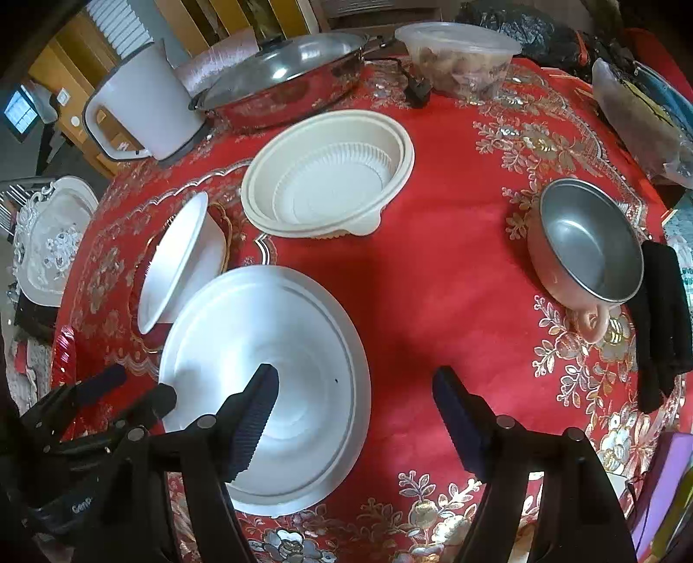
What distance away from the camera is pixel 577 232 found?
0.163 metres

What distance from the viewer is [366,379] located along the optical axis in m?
0.123

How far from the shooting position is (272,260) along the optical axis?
0.738 feet

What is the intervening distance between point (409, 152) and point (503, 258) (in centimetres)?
10.6

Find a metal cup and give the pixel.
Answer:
[589, 251]

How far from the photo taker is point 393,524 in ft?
0.432

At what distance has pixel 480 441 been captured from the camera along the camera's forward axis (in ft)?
0.217

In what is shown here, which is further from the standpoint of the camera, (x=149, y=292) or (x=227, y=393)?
(x=149, y=292)

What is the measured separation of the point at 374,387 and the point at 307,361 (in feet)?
0.163

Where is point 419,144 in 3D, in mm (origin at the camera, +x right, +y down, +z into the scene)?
(69, -160, 239)

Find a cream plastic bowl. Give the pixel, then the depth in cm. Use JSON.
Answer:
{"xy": [325, 173], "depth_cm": 24.3}

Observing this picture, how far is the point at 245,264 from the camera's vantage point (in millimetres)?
231

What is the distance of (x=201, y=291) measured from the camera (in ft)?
0.533

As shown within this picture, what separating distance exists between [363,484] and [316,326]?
0.113 meters

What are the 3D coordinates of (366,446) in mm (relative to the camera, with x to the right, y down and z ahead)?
(8, 99, 158)

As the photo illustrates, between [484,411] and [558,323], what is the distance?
0.431 feet

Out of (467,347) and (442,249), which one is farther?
(442,249)

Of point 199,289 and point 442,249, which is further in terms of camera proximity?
point 442,249

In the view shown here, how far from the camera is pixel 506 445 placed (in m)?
0.061
